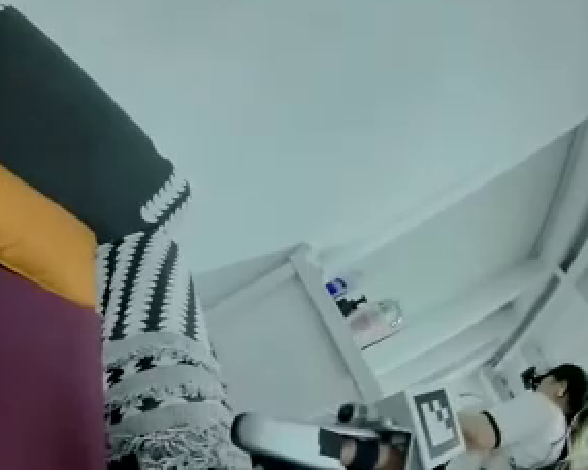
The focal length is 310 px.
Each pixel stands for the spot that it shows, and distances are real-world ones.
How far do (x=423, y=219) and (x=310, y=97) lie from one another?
0.704 meters

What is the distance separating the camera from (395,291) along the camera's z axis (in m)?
1.866

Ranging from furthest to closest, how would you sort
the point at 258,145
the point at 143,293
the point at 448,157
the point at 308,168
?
the point at 448,157 → the point at 308,168 → the point at 258,145 → the point at 143,293

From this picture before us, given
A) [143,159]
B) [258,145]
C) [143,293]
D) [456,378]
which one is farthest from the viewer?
[456,378]

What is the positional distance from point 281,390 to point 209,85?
747 millimetres

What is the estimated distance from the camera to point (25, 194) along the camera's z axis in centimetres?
36.9

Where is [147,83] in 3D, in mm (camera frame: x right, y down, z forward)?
(-254, -300, 545)

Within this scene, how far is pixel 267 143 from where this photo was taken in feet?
2.457

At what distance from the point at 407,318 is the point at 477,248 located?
710mm

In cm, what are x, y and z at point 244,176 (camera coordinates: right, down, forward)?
(-11.6, -14.5, 77.4)

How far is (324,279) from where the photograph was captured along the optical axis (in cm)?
107.6

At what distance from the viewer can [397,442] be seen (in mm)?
193

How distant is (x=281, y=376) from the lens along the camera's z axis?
79.6 centimetres

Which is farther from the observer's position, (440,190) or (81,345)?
(440,190)

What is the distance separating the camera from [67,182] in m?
0.458

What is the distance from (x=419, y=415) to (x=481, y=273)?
7.939 feet

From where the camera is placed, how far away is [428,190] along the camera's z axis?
3.704 feet

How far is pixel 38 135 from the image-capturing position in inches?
15.88

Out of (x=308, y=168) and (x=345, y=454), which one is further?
(x=308, y=168)

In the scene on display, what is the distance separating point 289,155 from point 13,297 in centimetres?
67.3

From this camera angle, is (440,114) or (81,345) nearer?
(81,345)

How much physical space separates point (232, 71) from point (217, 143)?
0.505 feet

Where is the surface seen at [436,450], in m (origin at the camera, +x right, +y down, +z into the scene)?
(0.119, 0.152, 0.200)
